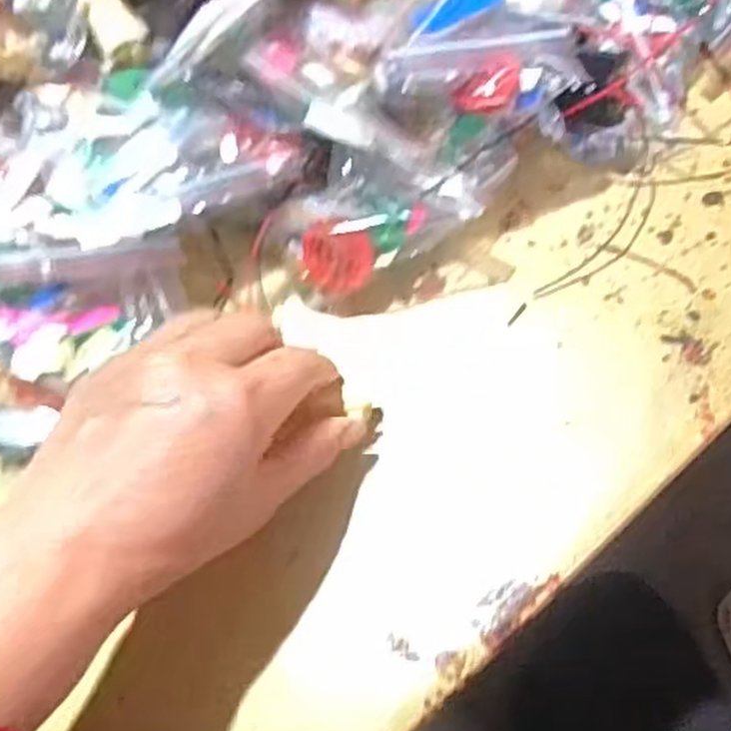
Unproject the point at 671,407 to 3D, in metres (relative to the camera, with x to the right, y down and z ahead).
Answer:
(0.140, 0.019, 0.341)

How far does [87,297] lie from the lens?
16.80 inches

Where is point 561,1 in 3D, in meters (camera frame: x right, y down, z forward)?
(0.101, -0.176, 0.408)

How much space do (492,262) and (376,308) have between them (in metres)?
0.061

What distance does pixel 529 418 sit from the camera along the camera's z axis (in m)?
0.363

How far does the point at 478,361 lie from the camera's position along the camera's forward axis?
38.2 centimetres

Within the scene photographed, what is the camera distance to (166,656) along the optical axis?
1.131ft

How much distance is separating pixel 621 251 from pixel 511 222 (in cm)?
5.8

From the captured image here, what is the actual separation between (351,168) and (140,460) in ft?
0.542

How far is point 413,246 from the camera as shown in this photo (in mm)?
385

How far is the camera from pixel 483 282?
0.394m

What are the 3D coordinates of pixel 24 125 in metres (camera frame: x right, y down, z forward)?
(-0.138, -0.098, 0.401)

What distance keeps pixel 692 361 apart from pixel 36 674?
0.283 metres

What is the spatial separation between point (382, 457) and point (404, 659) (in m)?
0.094

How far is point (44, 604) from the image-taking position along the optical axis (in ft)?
0.884

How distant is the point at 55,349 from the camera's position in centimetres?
40.4

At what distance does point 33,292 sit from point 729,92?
1.194 ft

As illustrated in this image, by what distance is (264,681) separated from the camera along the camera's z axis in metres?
0.331
